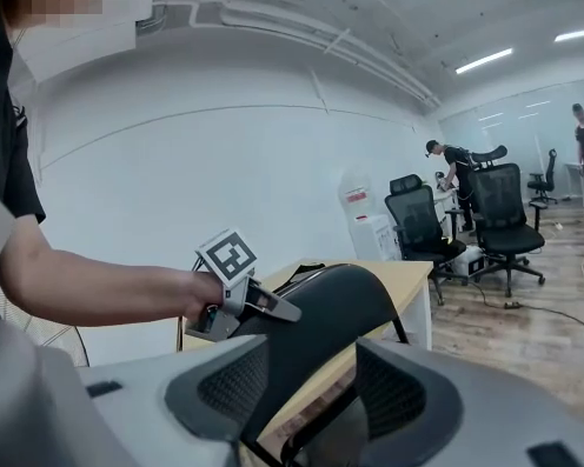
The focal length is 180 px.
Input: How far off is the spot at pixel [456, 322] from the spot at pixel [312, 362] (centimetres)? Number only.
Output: 140
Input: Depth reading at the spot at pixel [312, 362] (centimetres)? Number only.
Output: 30
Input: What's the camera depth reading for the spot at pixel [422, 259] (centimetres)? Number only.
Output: 129
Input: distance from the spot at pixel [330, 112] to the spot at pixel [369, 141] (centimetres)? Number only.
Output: 68
